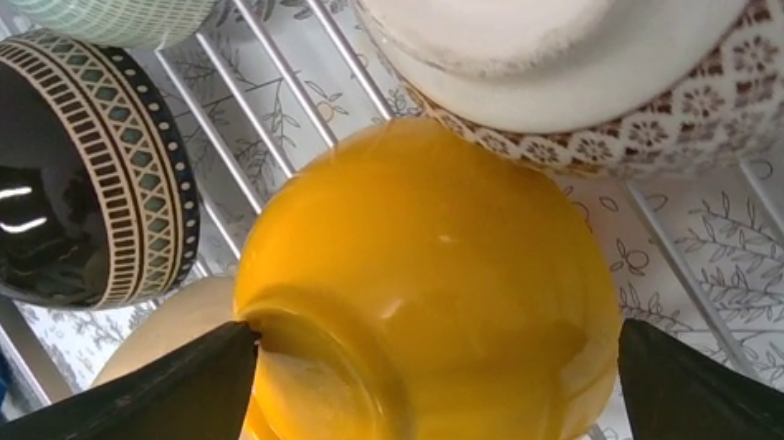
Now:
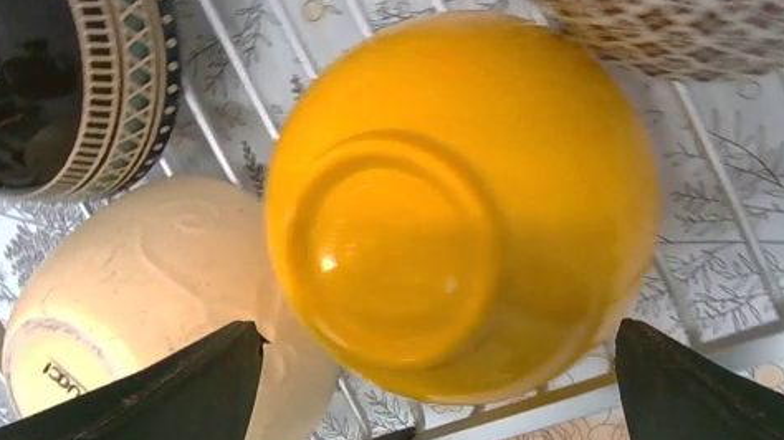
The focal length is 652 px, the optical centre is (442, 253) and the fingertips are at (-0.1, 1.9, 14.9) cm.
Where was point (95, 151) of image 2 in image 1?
[129, 272]
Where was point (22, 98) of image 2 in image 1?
[75, 233]
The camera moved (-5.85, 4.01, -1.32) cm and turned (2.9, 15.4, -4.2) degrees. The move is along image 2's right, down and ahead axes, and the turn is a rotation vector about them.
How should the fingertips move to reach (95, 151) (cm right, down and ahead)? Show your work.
Same point in image 1: (129, 272)
Lens distortion: small
With the camera's turn undone = (129, 272) rotated by (-2.9, -15.4, 4.2) degrees = (-129, 277)
Disparity in x = -129 - 95 = -224 px
Pixels from centre = -129 - 442 = -571 px
Depth = (focal length * move right - pixels from centre * move ahead) / disparity = (652 * (-5.85) - (-571) * (-1.32)) / (-224) = (-3814.2 - 753.72) / (-224) = -4567.92 / (-224) = 20.4 cm
Right of the camera = (x - centre x) * depth / focal length = (95 - 442) * 20.4 / 652 = -10.9 cm
Down from the camera = (y - centre y) * depth / focal length = (151 - 253) * 20.4 / 652 = -3.2 cm
Offset = (right, down, depth) - fingertips = (-10.9, -3.2, 20.4) - (-0.1, 1.9, 14.9) = (-10.8, -5.1, 5.5) cm
Between the fingers? no
